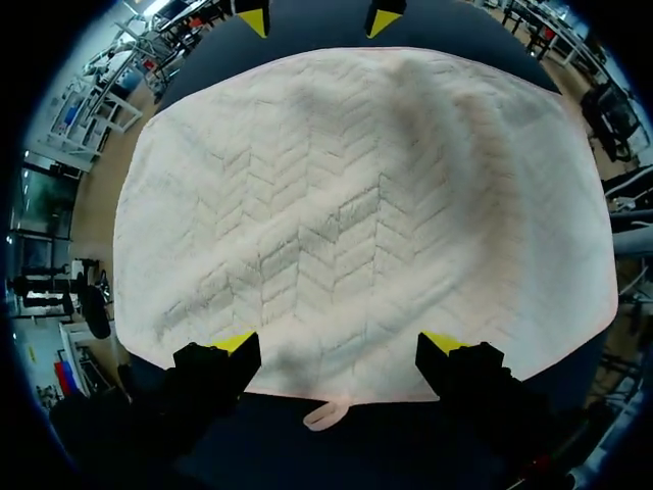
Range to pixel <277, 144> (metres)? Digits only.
0.147

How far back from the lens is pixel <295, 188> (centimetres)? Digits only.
14.2

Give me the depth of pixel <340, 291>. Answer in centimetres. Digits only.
13.2

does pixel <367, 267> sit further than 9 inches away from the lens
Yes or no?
no

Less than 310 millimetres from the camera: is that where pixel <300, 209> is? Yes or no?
yes

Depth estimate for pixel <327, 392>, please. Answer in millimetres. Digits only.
127

